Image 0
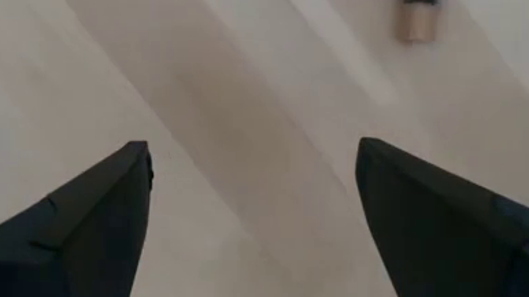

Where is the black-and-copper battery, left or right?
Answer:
Right
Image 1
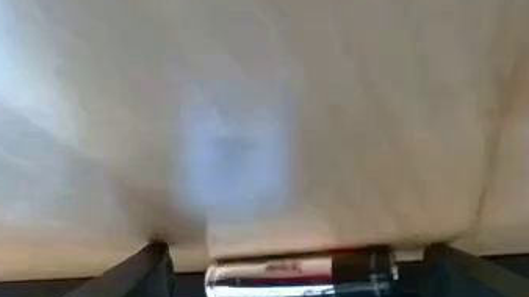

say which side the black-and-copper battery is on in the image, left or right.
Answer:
Right
